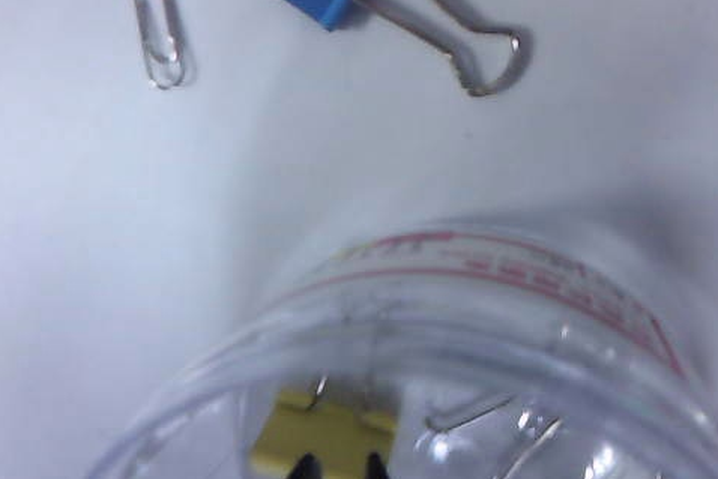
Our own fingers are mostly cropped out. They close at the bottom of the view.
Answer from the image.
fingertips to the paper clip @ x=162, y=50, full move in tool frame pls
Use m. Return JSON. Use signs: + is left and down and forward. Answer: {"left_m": 0.043, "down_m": -0.034, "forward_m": 0.073}
